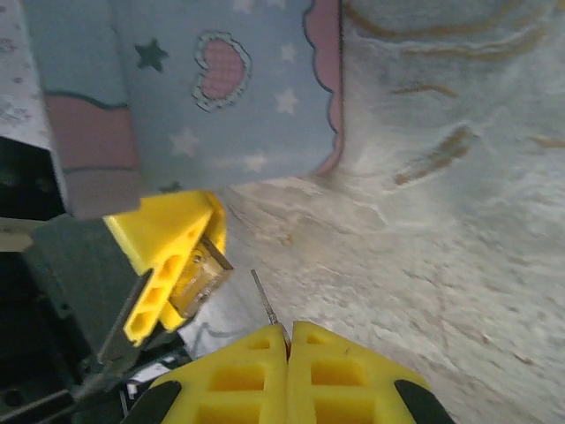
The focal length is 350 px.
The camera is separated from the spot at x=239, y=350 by 7.6 centimeters.
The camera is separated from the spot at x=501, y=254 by 7.0 centimeters.
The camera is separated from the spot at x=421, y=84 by 7.9 centimeters.
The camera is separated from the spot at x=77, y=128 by 6.6 centimeters.
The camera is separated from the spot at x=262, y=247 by 17.4 centimeters.
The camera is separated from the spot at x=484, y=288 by 7.5 centimeters.
